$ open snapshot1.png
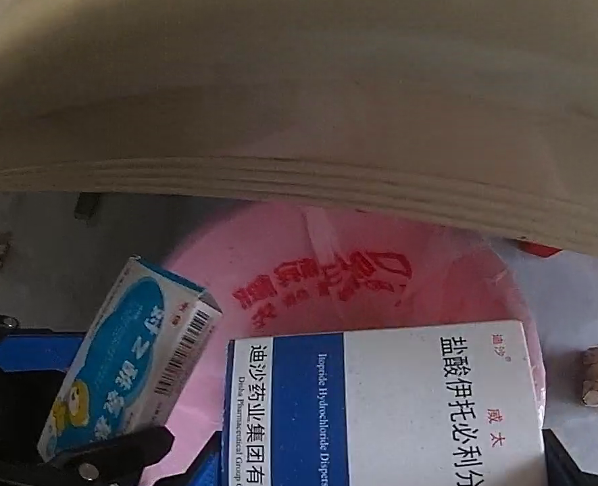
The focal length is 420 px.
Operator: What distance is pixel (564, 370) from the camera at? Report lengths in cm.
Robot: 39.6
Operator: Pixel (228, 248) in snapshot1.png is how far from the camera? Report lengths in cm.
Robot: 29.3
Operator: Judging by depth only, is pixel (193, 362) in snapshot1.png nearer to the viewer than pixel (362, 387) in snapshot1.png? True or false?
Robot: false
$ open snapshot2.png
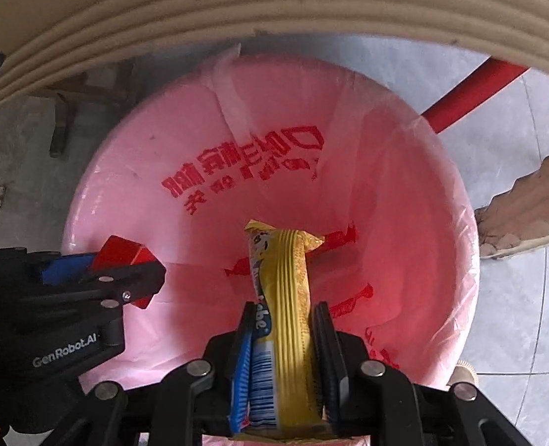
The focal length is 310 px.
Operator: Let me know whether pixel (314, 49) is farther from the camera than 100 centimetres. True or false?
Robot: false
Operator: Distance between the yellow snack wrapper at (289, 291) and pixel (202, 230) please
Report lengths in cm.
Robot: 23.4
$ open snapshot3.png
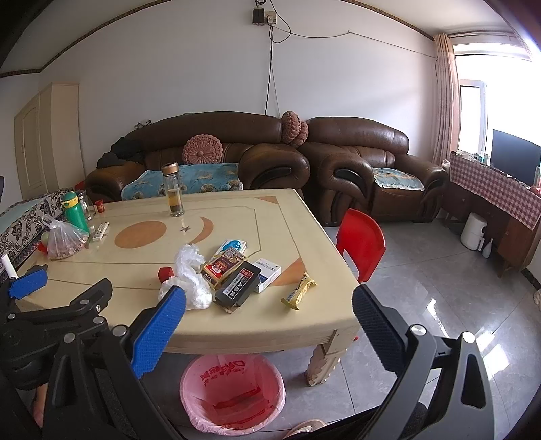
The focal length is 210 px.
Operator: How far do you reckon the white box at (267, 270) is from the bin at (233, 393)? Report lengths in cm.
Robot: 48.4
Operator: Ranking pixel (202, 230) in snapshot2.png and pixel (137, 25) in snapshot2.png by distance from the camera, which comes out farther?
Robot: pixel (202, 230) in snapshot2.png
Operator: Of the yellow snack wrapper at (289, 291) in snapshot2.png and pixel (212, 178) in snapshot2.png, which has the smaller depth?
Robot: yellow snack wrapper at (289, 291) in snapshot2.png
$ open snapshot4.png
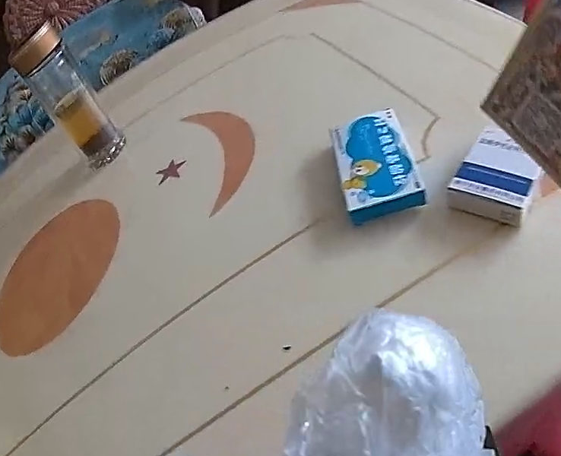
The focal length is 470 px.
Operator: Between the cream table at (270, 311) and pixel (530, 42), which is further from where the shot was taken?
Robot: cream table at (270, 311)
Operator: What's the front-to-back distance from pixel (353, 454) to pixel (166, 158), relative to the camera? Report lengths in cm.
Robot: 46.9
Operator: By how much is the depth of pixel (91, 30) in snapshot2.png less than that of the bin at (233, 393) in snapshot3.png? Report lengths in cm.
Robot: 45.5
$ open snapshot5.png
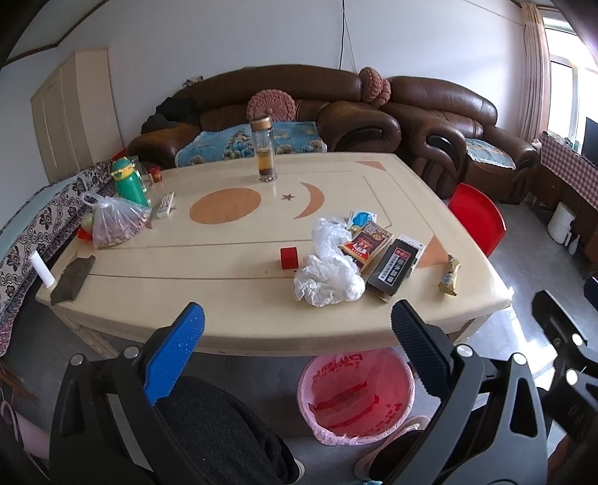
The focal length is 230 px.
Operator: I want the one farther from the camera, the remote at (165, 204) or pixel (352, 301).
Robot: remote at (165, 204)
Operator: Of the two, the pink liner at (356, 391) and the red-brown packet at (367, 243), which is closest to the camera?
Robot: red-brown packet
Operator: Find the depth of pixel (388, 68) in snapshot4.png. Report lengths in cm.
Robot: 50.9
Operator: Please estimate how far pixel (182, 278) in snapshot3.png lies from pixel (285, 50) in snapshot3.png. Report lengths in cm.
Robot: 237.8
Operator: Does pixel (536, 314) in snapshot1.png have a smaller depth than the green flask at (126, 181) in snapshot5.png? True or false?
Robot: true
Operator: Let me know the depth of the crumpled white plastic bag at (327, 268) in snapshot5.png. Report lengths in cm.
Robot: 35.3
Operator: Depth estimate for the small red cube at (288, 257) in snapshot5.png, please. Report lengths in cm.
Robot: 40.9
